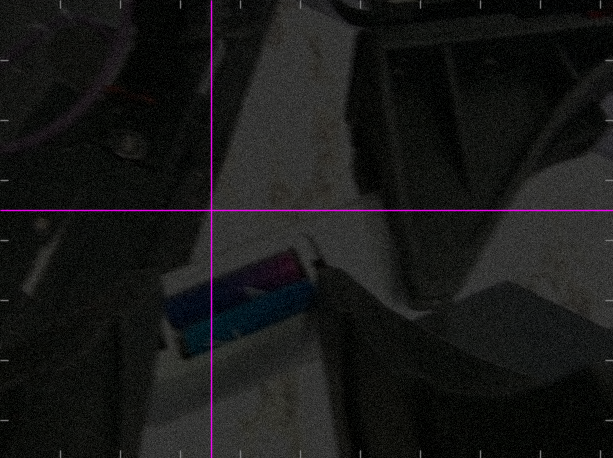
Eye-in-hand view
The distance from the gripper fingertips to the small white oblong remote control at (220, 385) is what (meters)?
It's 0.032 metres.

